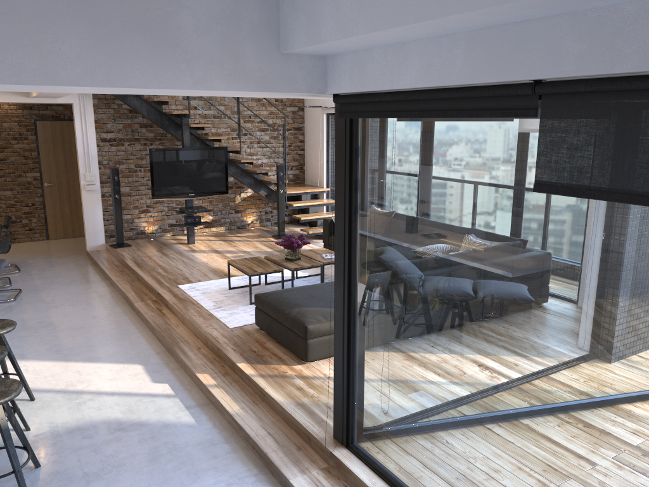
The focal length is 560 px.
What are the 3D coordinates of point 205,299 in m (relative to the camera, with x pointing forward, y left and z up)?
(6.15, 1.30, -0.52)

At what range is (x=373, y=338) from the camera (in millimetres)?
3057

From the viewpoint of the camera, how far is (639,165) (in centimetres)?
162

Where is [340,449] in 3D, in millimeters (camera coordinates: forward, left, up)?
(3370, -93, -1181)

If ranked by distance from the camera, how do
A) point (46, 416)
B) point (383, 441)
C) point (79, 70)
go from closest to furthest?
point (79, 70) < point (383, 441) < point (46, 416)

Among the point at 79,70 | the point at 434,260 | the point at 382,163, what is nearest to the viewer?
the point at 79,70

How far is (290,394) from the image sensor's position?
13.2 feet

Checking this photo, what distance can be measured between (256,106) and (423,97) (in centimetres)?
690

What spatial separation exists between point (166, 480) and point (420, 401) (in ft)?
5.54

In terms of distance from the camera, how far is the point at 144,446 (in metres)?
3.75

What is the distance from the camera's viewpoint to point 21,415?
389 centimetres

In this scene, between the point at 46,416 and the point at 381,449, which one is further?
the point at 46,416

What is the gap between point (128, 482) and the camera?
3375mm

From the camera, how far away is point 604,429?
6.32ft

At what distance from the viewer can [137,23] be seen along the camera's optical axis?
234 centimetres

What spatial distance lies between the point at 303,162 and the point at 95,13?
27.4 ft

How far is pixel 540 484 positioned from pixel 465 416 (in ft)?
1.37

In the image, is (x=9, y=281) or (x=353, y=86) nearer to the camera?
(x=353, y=86)

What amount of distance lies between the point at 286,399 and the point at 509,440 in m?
1.98

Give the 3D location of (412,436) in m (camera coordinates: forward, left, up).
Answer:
(2.86, -0.45, -0.94)

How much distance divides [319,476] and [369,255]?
4.40 ft

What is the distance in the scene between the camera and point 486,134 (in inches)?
87.2
